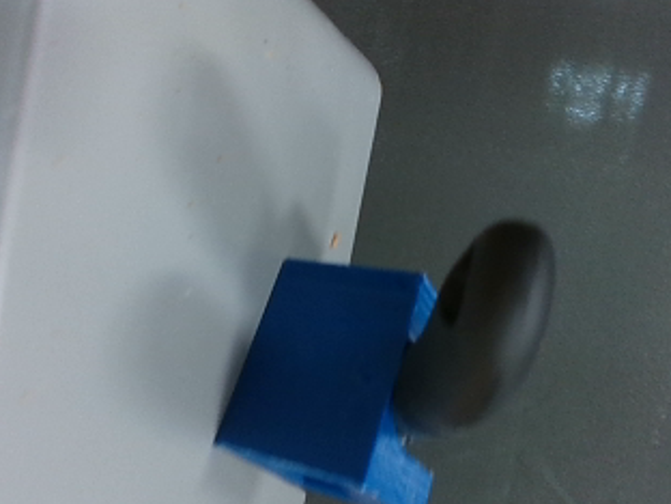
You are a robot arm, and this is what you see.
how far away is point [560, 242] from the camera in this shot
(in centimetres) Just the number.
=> 37.1
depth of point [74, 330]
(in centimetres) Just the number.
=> 9.9
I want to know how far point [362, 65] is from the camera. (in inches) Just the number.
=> 8.6
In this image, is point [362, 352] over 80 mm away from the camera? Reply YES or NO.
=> YES
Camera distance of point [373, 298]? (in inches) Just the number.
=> 6.2
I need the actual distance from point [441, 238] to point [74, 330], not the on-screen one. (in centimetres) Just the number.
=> 31.2
